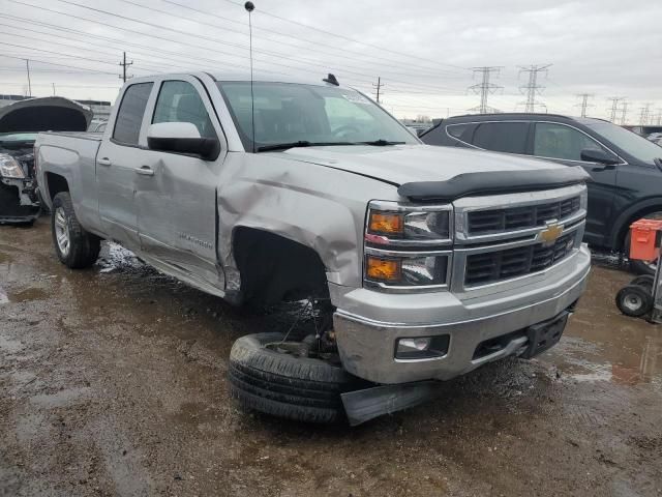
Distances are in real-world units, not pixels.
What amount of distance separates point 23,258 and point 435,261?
6.27 metres

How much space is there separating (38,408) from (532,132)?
6.50 meters

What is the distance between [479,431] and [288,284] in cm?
142

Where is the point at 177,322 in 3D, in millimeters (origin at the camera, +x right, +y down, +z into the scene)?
(-1305, 628, 4902)

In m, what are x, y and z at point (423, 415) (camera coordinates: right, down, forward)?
(0.54, 0.98, 3.38)

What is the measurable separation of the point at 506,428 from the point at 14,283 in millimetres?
5191

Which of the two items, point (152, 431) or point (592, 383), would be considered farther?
point (592, 383)

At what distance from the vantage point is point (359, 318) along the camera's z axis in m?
2.62

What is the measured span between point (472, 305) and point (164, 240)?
8.05 feet

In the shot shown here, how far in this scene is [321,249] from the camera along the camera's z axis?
2.80m

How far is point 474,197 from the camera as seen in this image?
270 centimetres

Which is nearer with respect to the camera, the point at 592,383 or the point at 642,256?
the point at 592,383

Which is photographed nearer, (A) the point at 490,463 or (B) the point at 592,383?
(A) the point at 490,463

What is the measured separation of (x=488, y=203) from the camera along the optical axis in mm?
2725

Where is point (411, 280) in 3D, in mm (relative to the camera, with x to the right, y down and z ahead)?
(364, 143, 2621)

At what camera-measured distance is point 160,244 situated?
14.2ft

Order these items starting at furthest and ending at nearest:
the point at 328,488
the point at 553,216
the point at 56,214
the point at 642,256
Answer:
the point at 56,214 > the point at 642,256 > the point at 553,216 > the point at 328,488

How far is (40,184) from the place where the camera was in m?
6.62

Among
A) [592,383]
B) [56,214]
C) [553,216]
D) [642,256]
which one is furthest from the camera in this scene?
[56,214]

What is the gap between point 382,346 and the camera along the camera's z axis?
8.47 feet

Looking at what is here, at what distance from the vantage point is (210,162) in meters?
3.66

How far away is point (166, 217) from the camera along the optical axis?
414 centimetres

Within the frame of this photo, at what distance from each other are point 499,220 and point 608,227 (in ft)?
15.6
